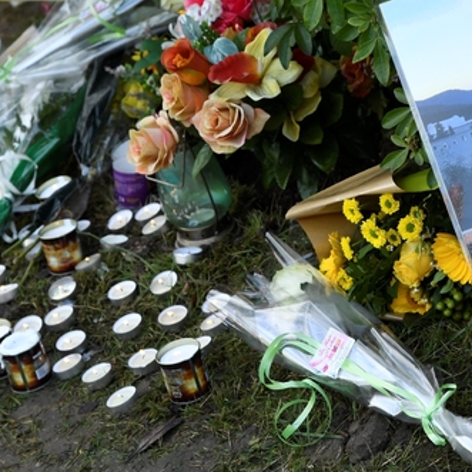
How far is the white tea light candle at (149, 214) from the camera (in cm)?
294.5
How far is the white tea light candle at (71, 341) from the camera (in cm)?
254.1
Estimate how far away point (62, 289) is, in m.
2.764
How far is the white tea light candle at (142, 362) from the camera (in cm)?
236.9
